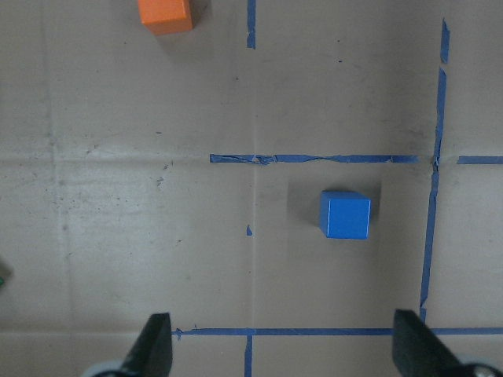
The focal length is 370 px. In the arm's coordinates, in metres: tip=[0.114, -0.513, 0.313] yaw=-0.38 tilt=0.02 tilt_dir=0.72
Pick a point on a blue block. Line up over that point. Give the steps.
Blue block: at (344, 211)
Spot straight below the gripper: (260, 210)
Error right in the picture ≈ 0.095 m
Error up in the picture ≈ 0.005 m
Picture right, in the arm's axes = (cos(yaw), sin(yaw)) = (cos(-0.38), sin(-0.38)) = (0.929, -0.371)
Picture up, in the arm's axes = (-sin(yaw), cos(yaw)) = (0.371, 0.929)
Move = error right × picture right + error up × picture up = 0.095 × (0.929, -0.371) + 0.005 × (0.371, 0.929) = (0.090, -0.031) m
New position = tip + move = (0.114, -0.513) + (0.090, -0.031) = (0.204, -0.544) m
Distance to move = √(0.090² + (-0.031)²) = 0.095 m
Lined up before the move (within 0.02 m)? 0.095 ≥ 0.02, so no
